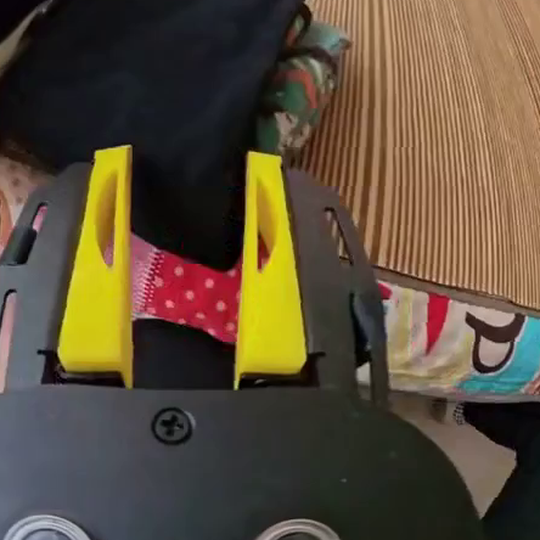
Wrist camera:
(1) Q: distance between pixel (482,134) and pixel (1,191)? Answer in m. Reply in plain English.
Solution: As the crow flies, pixel (482,134) to pixel (1,191) is 0.702 metres.
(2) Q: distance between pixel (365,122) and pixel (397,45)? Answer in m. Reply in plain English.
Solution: As the crow flies, pixel (365,122) to pixel (397,45) is 0.200 metres.
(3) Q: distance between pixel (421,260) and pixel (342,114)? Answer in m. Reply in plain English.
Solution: As the crow flies, pixel (421,260) to pixel (342,114) is 0.212 metres.
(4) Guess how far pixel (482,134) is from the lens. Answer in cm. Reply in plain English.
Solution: Pixel (482,134) appears at a camera distance of 48.7 centimetres.
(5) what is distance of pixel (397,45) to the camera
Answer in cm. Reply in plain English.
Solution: Pixel (397,45) appears at a camera distance of 48.6 centimetres.
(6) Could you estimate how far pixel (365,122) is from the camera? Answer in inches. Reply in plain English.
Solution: Along the camera's viewing axis, pixel (365,122) is 17.0 inches out.
